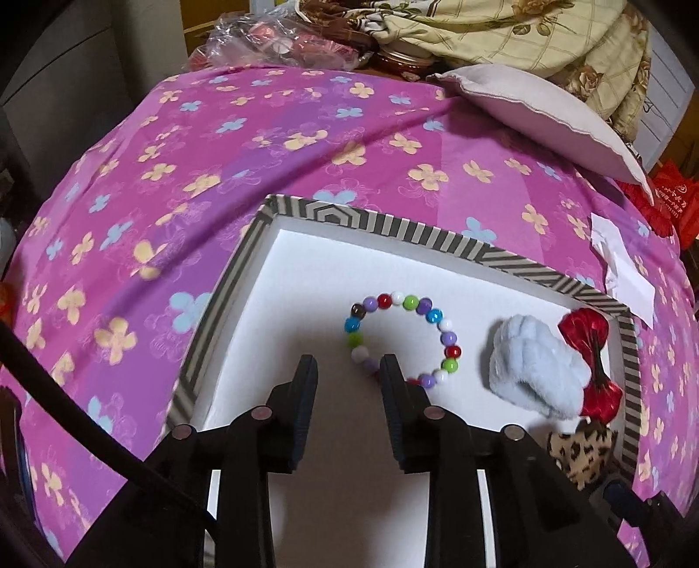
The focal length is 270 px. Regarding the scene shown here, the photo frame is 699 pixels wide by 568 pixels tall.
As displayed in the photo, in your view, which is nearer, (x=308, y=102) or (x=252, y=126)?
(x=252, y=126)

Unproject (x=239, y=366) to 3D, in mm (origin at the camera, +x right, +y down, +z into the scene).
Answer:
(-66, 44, 148)

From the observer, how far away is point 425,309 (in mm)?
166

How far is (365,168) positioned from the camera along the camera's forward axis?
0.239 meters

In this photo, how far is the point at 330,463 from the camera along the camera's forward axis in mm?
127

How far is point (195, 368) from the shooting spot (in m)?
0.120

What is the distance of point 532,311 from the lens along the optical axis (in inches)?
6.99

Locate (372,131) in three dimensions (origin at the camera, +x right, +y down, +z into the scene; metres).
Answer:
(0.025, -0.175, 0.252)

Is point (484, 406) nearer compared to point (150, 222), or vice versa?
point (484, 406)

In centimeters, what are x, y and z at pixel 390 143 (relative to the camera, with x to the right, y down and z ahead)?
(4.5, -16.8, 26.6)

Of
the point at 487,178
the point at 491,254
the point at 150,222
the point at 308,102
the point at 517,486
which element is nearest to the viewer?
the point at 517,486

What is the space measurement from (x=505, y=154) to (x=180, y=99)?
1.742 feet

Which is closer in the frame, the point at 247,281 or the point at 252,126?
the point at 247,281

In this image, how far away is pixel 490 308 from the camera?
0.176 m

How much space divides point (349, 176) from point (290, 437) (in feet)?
0.728

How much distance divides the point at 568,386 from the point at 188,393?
217mm

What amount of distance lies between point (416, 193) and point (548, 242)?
0.151 m

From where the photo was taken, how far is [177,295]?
16.6 cm

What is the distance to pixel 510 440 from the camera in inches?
2.42

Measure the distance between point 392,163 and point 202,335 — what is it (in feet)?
0.758

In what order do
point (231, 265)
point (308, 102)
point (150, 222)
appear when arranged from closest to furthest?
point (231, 265) → point (150, 222) → point (308, 102)

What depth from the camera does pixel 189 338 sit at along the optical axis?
15.4cm

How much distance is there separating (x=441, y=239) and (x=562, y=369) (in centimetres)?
11.4
